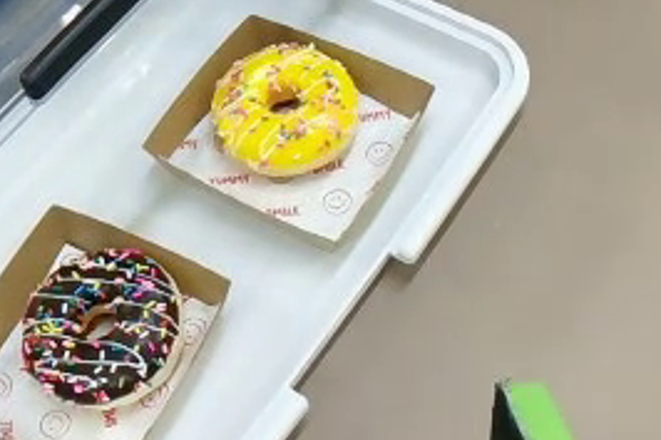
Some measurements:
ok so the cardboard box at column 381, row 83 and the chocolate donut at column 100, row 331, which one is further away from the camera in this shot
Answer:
the cardboard box
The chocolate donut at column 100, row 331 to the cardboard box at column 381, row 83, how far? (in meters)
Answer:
approximately 0.240 m
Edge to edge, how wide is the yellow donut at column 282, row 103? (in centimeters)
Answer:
approximately 9.1 cm
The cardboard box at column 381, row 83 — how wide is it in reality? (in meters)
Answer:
approximately 0.142 m
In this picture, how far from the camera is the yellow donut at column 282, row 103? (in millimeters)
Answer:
approximately 576 mm
